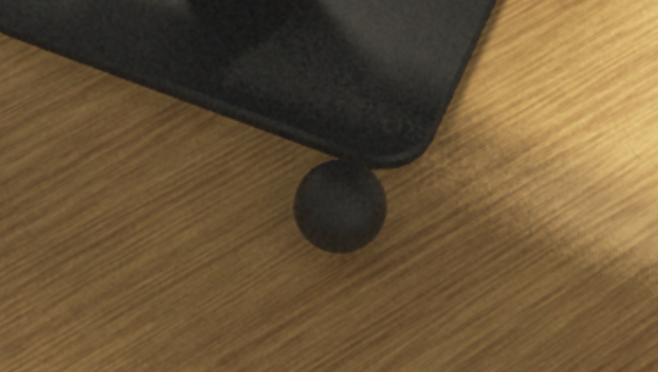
The ball near (339, 206) and the spot at (339, 32) sit about 4.5 inches from each other.
The spot at (135, 92) and the spot at (434, 209) sit about 5.7 inches from each other.
The estimated depth of the ball near (339, 206) from the camera is 30.8 inches.
The distance from the camera to the spot at (339, 32) comes out to 34.1 inches.
The camera depth at the spot at (620, 39) is 34.9 inches.
The real-world distance between the spot at (32, 253) and the spot at (293, 216) is approximately 4.4 inches.
As far as I can tell, the spot at (32, 253) is 31.7 inches from the camera.
